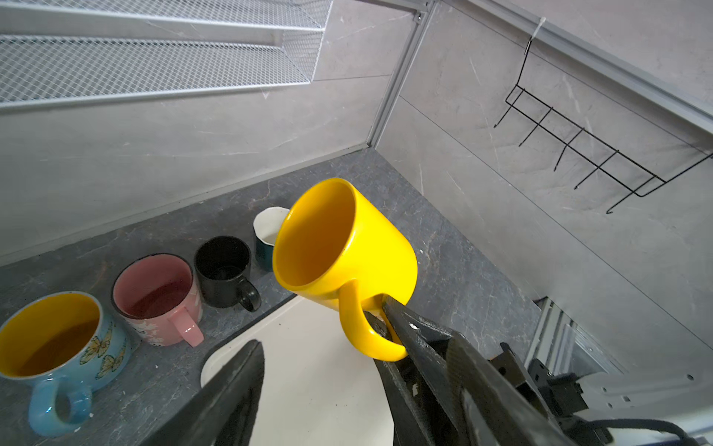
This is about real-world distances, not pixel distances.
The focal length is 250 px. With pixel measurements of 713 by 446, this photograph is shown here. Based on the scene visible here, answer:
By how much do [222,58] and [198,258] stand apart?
292mm

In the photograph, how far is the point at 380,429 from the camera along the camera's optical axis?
40.5cm

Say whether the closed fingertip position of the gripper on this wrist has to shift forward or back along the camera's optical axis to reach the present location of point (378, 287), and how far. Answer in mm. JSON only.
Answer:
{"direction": "forward", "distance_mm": 74}

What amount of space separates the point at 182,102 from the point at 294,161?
328mm

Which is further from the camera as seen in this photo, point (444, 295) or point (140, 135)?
point (444, 295)

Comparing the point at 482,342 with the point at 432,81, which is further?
the point at 432,81

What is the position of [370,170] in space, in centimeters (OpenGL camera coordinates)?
(4.5, 12.8, -83.1)

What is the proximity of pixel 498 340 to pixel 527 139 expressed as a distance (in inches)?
18.35

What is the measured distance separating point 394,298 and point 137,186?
0.546 meters

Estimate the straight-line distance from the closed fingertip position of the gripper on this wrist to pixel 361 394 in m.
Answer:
0.410

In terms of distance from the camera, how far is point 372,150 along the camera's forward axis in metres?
0.909

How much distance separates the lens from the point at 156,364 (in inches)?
14.53

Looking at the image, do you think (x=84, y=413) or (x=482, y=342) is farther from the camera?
(x=482, y=342)

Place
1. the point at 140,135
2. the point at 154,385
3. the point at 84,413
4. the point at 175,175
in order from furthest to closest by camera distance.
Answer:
the point at 175,175 > the point at 140,135 > the point at 154,385 > the point at 84,413

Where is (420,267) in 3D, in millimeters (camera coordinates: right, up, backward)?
(165, -134, -645)

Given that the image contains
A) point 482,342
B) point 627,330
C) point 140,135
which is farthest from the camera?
point 627,330

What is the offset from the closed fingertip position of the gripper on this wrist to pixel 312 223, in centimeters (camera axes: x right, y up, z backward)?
(-3.5, 4.2, -11.3)

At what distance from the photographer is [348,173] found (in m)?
0.785

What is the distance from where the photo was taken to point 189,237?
50.0 centimetres

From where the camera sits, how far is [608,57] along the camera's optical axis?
47.7 centimetres

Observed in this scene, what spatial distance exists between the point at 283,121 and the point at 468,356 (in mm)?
635

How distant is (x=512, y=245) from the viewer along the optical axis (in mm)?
745

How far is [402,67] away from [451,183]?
0.374 meters

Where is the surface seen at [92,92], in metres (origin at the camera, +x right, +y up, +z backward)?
(-0.281, 0.117, -0.264)

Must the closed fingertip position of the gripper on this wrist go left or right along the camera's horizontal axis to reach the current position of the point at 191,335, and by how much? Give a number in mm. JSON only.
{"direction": "left", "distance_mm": 210}

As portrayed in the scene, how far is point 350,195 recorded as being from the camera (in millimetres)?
180

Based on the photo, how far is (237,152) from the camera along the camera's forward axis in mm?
583
